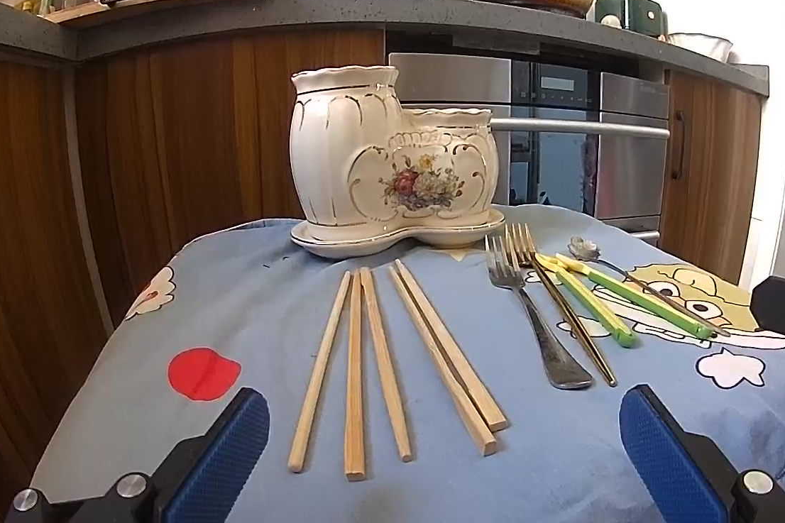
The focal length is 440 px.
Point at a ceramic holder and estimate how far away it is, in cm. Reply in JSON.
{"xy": [393, 163], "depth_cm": 32.3}
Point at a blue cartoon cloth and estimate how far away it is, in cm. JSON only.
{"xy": [446, 518], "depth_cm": 12.2}
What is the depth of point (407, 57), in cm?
58.7
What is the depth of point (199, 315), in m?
0.243
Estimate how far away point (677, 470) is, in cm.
7.7
